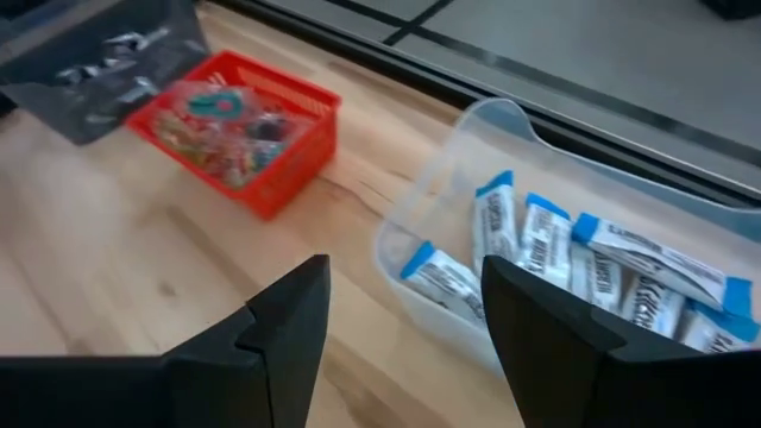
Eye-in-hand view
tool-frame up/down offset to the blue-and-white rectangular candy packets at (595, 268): down 2.3 inches
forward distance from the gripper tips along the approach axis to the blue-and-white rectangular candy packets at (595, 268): 4.3 inches
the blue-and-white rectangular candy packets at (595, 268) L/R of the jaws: right
